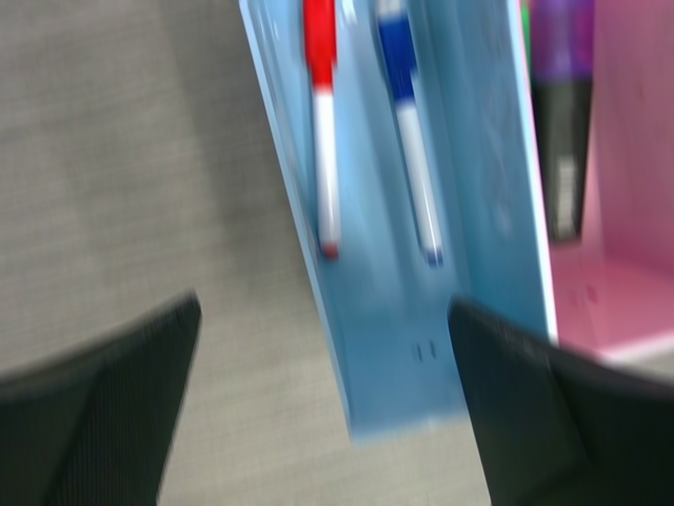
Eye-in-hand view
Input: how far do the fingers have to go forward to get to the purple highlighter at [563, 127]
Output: 2.9 inches
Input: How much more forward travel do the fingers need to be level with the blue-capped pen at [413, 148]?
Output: 2.8 inches
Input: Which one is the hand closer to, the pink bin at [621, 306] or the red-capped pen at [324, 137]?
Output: The red-capped pen
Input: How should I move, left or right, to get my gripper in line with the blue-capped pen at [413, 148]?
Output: Right
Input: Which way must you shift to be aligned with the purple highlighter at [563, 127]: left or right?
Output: Right
